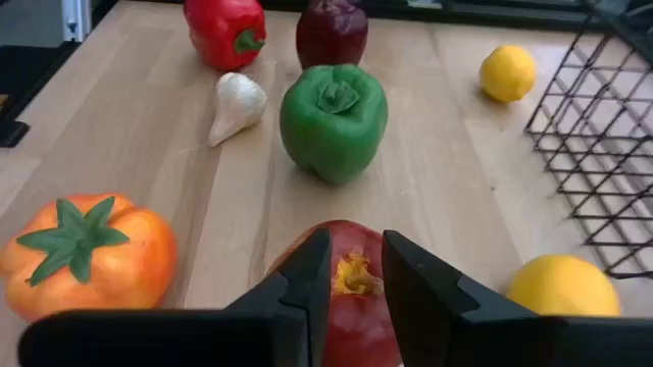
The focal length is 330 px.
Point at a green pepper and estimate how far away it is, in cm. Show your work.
Pixel: (334, 105)
Edges: (308, 169), (357, 67)
Span in pixels = √((357 − 308)² + (169 − 67)²) = 113 px
True span ≈ 8.2 cm
Depth = focal length × true span / span in pixels = 330 × 8.2 / 113 = 23.9 cm
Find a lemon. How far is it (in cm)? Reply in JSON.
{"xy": [561, 285], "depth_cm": 18.2}
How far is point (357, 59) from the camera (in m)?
0.328
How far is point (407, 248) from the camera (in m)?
0.090
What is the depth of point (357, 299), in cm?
13.2
